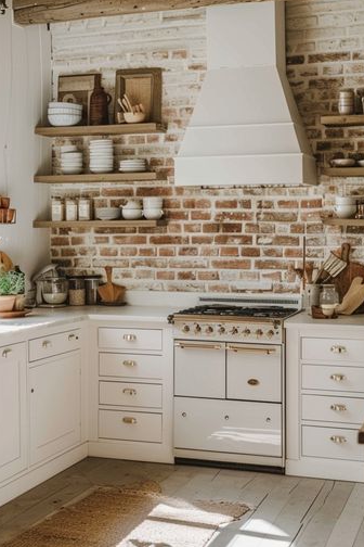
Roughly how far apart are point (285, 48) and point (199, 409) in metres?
2.39

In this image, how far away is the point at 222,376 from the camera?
4763 millimetres

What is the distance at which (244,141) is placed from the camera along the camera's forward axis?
4.93 meters

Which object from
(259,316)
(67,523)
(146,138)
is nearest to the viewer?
(67,523)

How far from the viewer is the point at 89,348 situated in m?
5.08

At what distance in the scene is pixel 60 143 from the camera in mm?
5831

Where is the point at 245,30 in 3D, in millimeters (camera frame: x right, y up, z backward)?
(403, 1541, -5021)

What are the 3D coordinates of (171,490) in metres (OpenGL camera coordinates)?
(-0.06, -1.20, -4.43)

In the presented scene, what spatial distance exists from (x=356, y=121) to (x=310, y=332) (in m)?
1.34

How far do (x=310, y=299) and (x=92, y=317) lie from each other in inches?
54.2

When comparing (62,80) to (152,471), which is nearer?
(152,471)

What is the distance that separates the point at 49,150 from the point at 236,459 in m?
2.63

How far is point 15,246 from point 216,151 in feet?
5.07

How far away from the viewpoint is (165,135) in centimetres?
551

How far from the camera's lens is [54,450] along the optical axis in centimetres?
471

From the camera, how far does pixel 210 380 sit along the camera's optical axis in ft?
15.7

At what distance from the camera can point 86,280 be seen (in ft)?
18.6

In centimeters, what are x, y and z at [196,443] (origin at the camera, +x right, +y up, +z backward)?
(9, -103, -484)

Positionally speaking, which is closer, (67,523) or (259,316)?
(67,523)

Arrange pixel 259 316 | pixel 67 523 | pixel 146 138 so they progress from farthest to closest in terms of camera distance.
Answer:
pixel 146 138, pixel 259 316, pixel 67 523

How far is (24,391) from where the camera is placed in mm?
4369

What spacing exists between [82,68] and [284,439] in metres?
2.96

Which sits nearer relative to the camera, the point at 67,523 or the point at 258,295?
the point at 67,523
